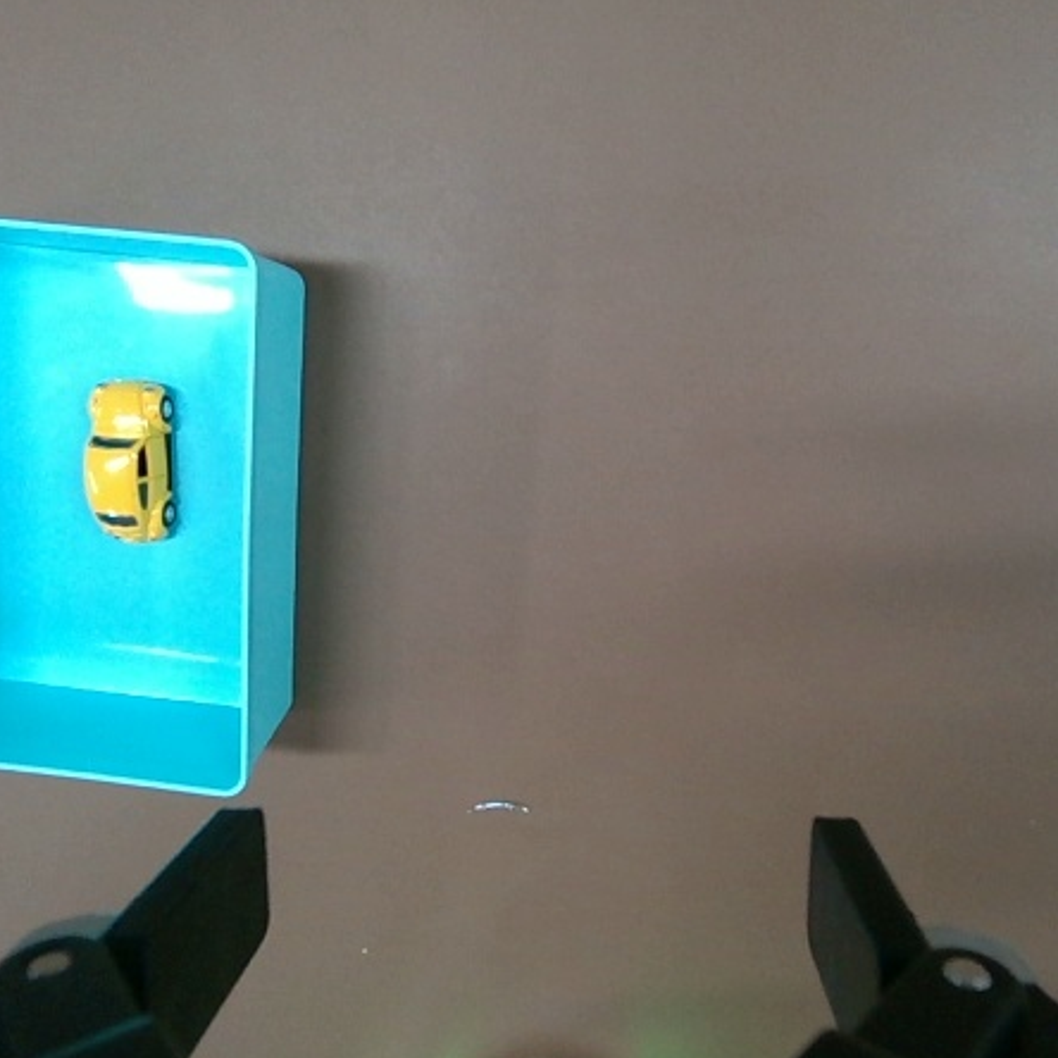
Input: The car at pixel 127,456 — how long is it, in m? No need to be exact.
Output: Around 0.10 m, longest side.
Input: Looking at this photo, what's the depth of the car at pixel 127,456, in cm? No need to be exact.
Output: Looks like 58 cm.
